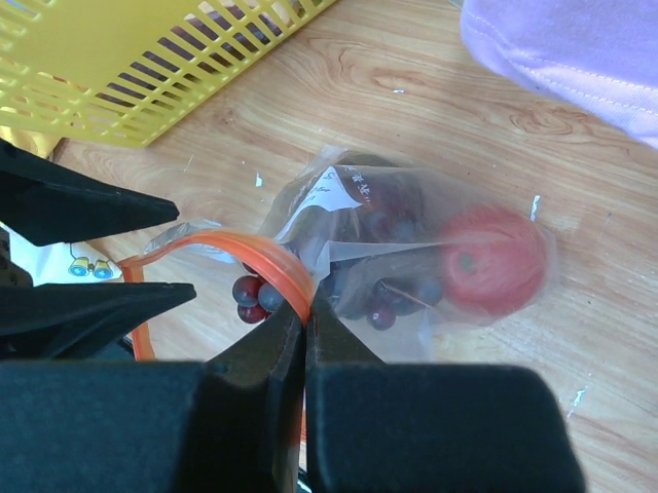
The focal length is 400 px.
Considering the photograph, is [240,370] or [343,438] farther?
[240,370]

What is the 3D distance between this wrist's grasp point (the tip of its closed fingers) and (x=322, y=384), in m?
0.117

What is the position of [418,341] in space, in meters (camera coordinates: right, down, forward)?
(0.080, 0.084, 0.345)

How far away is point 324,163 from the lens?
38.3 cm

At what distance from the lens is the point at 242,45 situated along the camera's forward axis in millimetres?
375

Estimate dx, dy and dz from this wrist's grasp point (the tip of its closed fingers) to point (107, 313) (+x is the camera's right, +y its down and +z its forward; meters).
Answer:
(-0.094, 0.013, 0.033)

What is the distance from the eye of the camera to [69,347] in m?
0.186

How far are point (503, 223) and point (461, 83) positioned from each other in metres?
0.125

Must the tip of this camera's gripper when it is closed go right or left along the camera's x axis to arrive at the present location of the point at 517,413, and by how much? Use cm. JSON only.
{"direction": "right", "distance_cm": 2.1}

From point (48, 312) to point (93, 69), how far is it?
247mm

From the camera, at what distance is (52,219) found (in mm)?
198

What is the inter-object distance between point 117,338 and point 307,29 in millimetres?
340

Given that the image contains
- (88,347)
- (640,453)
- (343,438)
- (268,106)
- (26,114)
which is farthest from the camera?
(268,106)

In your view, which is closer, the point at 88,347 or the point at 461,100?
the point at 88,347

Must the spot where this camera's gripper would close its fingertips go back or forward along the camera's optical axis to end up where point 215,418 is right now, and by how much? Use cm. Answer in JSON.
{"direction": "back", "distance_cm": 11.1}

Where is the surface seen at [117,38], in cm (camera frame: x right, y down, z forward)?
(-15.9, -15.7, 30.2)

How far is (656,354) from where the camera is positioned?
0.918 ft

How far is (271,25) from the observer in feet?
1.226

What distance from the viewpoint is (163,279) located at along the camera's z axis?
0.443 m

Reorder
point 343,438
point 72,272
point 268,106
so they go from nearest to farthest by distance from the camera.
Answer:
point 343,438 < point 268,106 < point 72,272

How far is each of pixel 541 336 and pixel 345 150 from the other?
0.747 ft

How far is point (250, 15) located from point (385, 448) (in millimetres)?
385

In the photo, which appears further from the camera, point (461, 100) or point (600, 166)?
point (461, 100)

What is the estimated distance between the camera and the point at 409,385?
3.2 cm

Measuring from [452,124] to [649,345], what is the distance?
0.724 ft

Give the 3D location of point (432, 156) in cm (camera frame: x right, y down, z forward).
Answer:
(9.2, -7.6, 34.6)

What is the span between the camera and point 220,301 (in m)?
0.415
